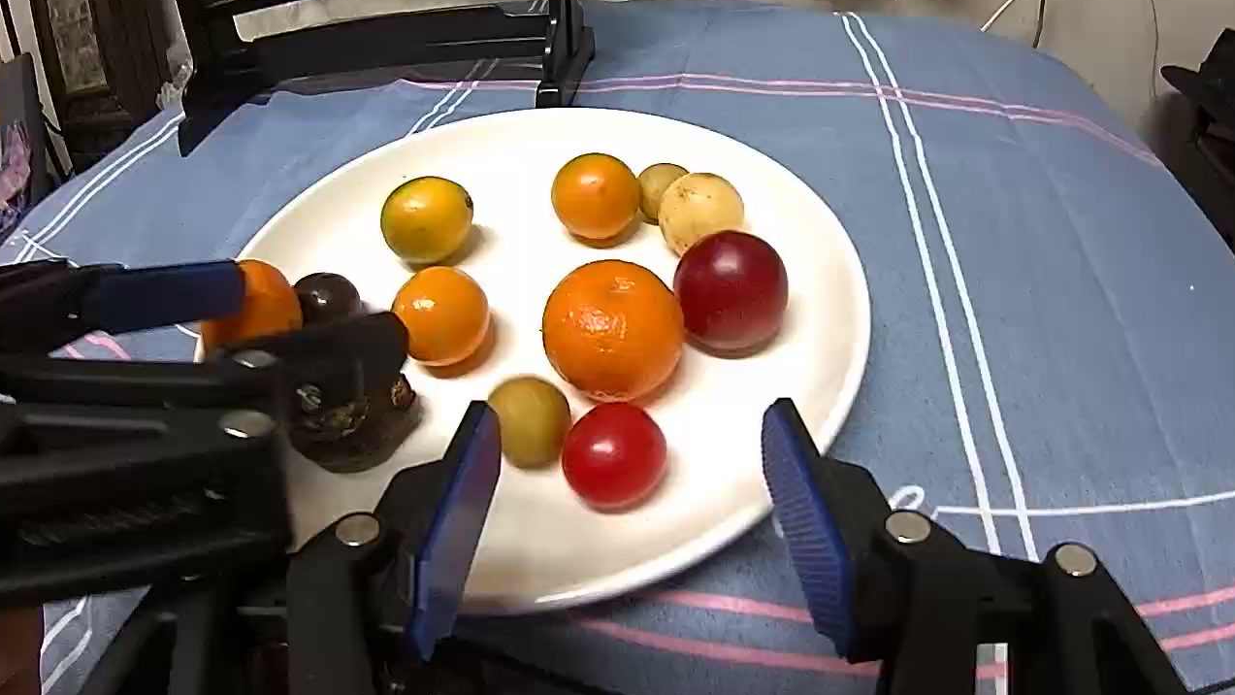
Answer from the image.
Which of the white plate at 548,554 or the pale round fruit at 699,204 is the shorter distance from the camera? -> the white plate
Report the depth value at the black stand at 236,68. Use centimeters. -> 44.5 centimetres
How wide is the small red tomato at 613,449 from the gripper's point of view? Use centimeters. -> 3.0 centimetres
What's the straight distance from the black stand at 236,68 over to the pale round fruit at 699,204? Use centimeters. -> 47.7 centimetres
